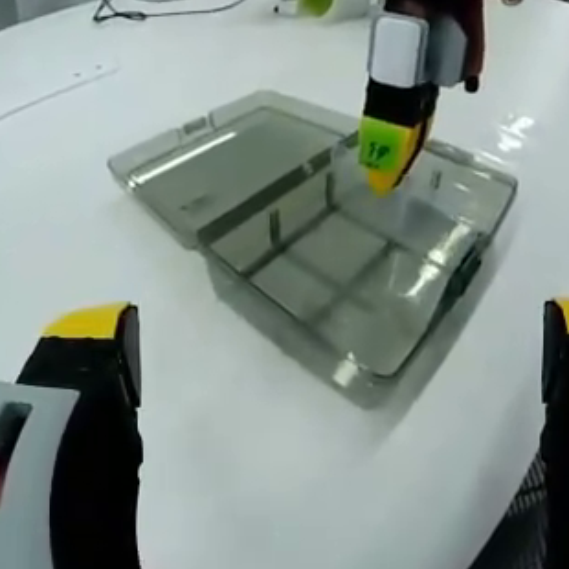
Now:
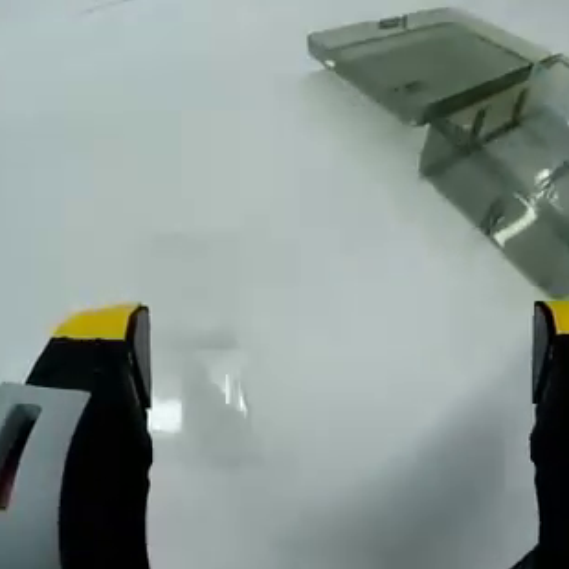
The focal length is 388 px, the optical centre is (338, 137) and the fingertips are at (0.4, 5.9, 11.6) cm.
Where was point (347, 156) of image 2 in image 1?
[147, 285]
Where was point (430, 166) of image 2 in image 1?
[227, 283]
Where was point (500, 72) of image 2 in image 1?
[293, 165]
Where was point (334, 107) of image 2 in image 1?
[140, 231]
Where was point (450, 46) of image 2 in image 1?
[257, 138]
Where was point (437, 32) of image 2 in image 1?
[246, 123]
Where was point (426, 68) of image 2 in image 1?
[221, 174]
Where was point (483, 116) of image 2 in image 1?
[278, 218]
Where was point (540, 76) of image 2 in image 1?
[343, 156]
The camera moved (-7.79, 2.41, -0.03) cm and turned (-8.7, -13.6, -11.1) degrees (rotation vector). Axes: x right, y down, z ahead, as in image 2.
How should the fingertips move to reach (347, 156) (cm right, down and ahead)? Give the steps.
Same point in image 1: (147, 285)
Lens distortion: too large to triangulate
Depth by eye ≈ 22.7 cm
Right of the camera = (x − centre x) × depth ÷ focal length = (347 − 338) × 22.7 ÷ 388 = 0.5 cm
Down from the camera = (y − centre y) × depth ÷ focal length = (156 − 137) × 22.7 ÷ 388 = 1.1 cm
From the fingertips = (right, down, depth) − fingertips = (0.5, 1.1, 22.7) − (0.4, 5.9, 11.6) = (0.1, -4.8, 11.1) cm
Between the fingers? no
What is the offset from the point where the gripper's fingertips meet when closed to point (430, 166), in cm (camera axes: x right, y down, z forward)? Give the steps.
Same point in image 1: (227, 283)
Lens distortion: too large to triangulate
Depth by eye ≈ 21.0 cm
Right of the camera = (x − centre x) × depth ÷ focal length = (430 − 338) × 21.0 ÷ 388 = 5.0 cm
Down from the camera = (y − centre y) × depth ÷ focal length = (166 − 137) × 21.0 ÷ 388 = 1.6 cm
From the fingertips = (right, down, depth) − fingertips = (5.0, 1.6, 21.0) − (0.4, 5.9, 11.6) = (4.6, -4.3, 9.4) cm
Between the fingers? no
